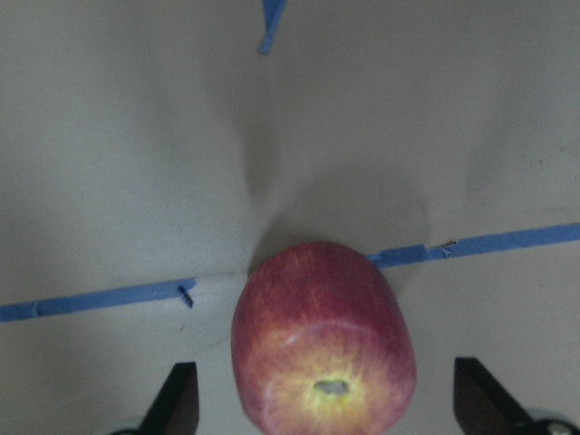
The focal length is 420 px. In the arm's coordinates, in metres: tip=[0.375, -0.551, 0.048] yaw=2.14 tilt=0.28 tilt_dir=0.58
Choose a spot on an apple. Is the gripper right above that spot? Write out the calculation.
Apple: at (323, 358)
Spot straight below the gripper: (322, 369)
Offset right in the picture ≈ 0.000 m
Offset up in the picture ≈ 0.014 m
Picture right, in the arm's axes = (cos(yaw), sin(yaw)) = (cos(2.14), sin(2.14)) = (-0.539, 0.842)
Picture up, in the arm's axes = (-sin(yaw), cos(yaw)) = (-0.842, -0.539)
Move = offset right × picture right + offset up × picture up = 0.000 × (-0.539, 0.842) + 0.014 × (-0.842, -0.539) = (-0.012, -0.008) m
New position = tip + move = (0.375, -0.551) + (-0.012, -0.008) = (0.363, -0.559) m
Distance to move = √((-0.012)² + (-0.008)²) = 0.014 m
Lined up (within 0.02 m)? 0.014 < 0.02, so yes
